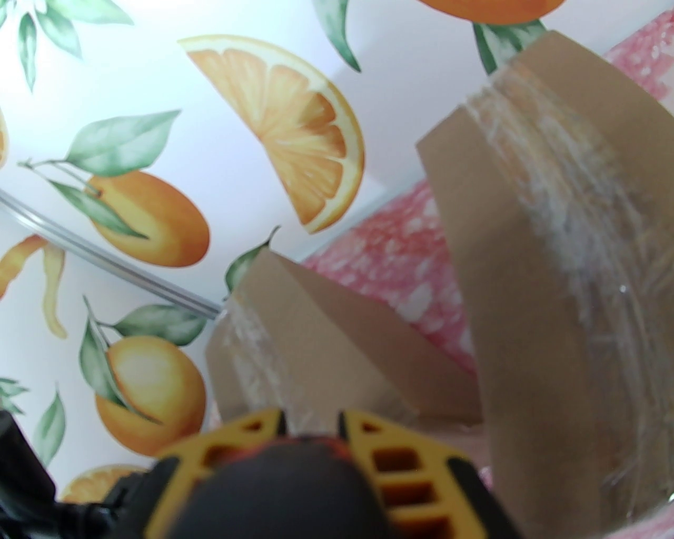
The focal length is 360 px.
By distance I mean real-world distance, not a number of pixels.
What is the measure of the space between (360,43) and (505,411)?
1.207 feet

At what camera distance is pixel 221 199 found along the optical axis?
0.546m

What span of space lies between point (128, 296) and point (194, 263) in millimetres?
197

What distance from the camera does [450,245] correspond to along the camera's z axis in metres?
0.154

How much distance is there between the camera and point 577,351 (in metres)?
0.084

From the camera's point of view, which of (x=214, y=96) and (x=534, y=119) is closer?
(x=534, y=119)

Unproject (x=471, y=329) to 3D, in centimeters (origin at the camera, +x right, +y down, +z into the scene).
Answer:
(6.1, 3.0, 12.6)

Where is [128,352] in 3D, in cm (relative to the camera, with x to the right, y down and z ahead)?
(-41.1, 21.8, 66.2)

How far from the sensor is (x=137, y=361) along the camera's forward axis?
2.197 feet

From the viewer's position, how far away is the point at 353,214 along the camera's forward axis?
0.545 m

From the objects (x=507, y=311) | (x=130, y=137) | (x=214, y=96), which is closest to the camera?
(x=507, y=311)

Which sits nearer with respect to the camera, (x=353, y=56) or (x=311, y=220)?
(x=353, y=56)

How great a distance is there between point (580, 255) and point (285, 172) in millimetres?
434

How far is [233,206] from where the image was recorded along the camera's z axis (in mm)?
557

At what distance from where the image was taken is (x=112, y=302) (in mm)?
687

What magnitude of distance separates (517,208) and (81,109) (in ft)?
1.808

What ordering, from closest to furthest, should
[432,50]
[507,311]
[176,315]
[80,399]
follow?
[507,311] → [432,50] → [80,399] → [176,315]

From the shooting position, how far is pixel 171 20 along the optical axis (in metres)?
0.307

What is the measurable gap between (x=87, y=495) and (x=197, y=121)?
28.82 inches

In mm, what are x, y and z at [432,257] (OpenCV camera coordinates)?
(130, 4, 379)

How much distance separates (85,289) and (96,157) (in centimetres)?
33.1

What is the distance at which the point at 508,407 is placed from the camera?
0.096 meters

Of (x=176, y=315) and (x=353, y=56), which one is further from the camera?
(x=176, y=315)
